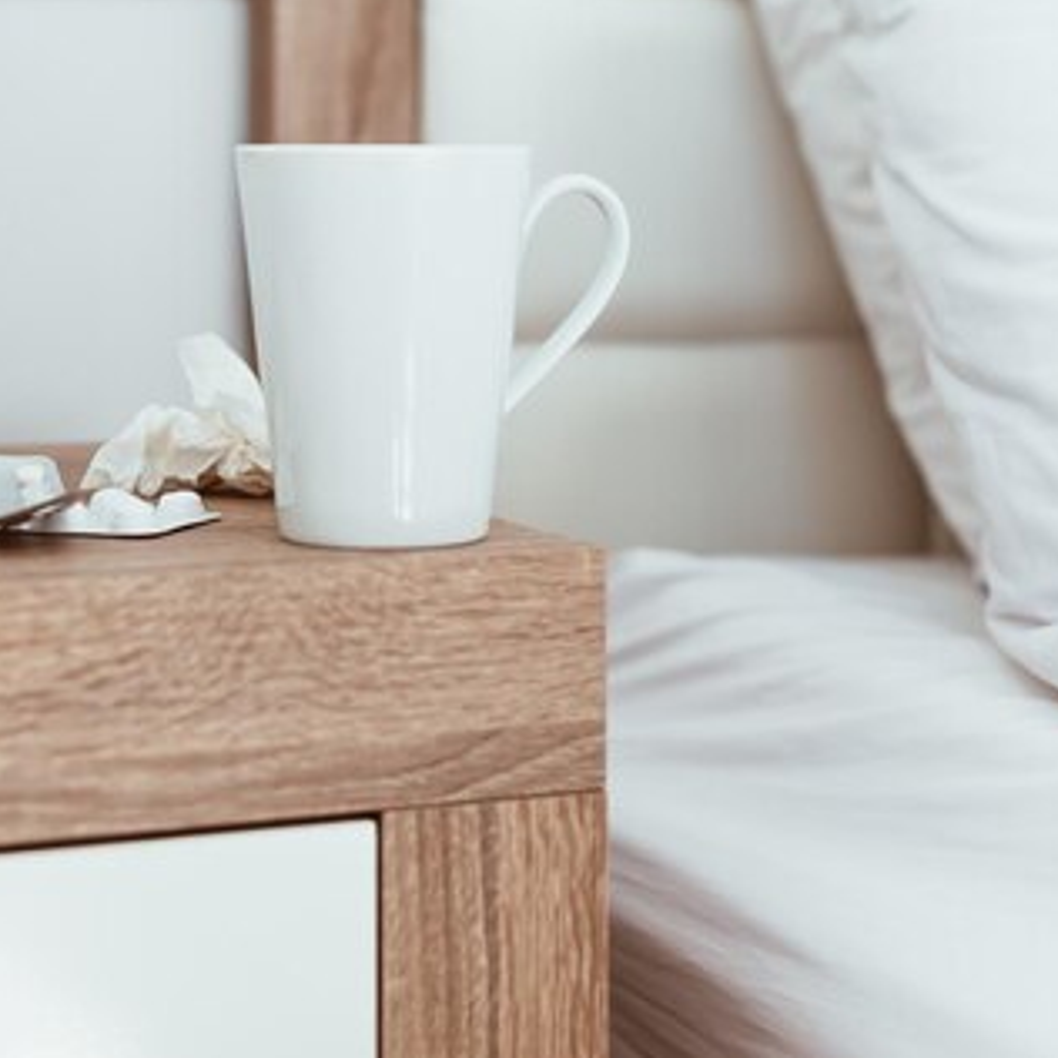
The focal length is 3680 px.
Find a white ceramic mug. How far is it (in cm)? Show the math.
Pixel: (400, 329)
Opposite edges: (366, 547), (423, 148)
Size in pixels = √((423 - 366)² + (547 - 148)²) = 403 px
Actual size ≈ 12.1 cm
Distance from the camera = focal length × actual size / size in pixels = 3680 × 12.1 / 403 = 110.5 cm
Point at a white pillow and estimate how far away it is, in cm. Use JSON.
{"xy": [832, 132], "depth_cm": 148.4}
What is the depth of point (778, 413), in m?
1.57
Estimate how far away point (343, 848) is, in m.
1.09
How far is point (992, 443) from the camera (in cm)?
132.9
